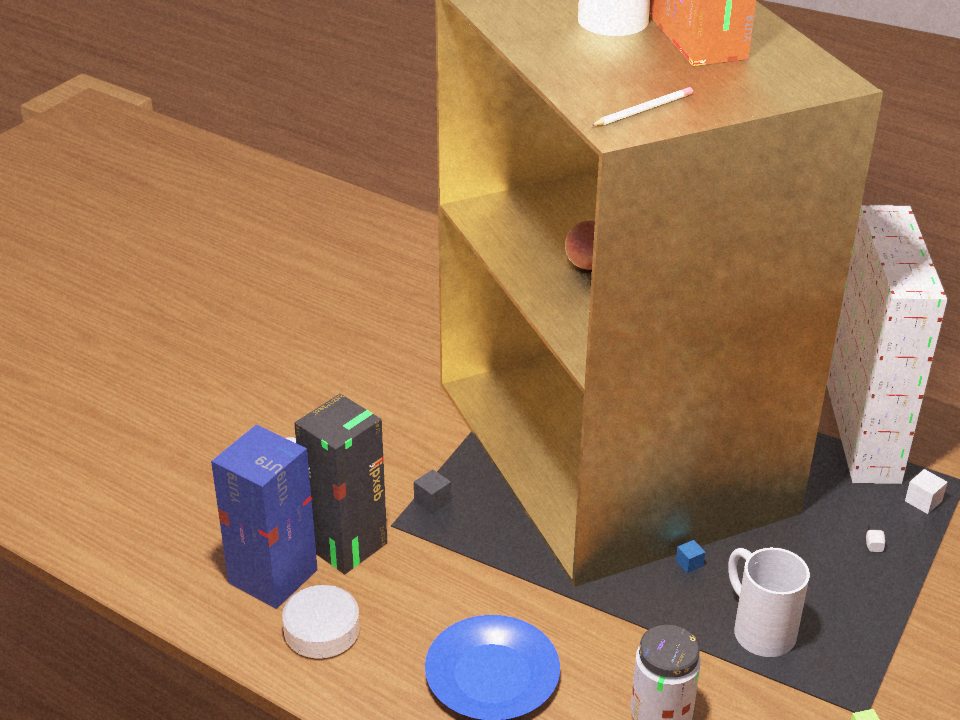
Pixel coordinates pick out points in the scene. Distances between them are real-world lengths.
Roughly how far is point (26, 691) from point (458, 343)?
101.6 centimetres

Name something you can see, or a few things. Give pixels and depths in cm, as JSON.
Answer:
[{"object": "plug", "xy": [875, 538], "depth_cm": 174.7}]

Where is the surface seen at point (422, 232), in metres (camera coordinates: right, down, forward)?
(-0.091, -0.201, 2.309)

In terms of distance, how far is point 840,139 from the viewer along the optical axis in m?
1.47

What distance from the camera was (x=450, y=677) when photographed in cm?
159.4

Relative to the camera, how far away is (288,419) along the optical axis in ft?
6.39

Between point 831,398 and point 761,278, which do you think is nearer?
point 761,278

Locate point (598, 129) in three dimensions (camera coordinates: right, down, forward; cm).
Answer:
(11.2, -21.9, 138.9)

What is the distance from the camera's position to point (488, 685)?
1.59 meters

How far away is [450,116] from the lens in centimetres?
175.0

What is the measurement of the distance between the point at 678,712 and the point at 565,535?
30.9 centimetres

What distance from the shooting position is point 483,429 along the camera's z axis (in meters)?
1.92

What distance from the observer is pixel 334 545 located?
1706mm

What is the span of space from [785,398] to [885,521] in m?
0.25

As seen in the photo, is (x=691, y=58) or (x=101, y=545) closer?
(x=691, y=58)

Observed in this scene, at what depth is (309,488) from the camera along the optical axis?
5.402 ft

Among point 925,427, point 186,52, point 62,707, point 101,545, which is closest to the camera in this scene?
point 101,545

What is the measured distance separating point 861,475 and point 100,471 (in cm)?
96.3
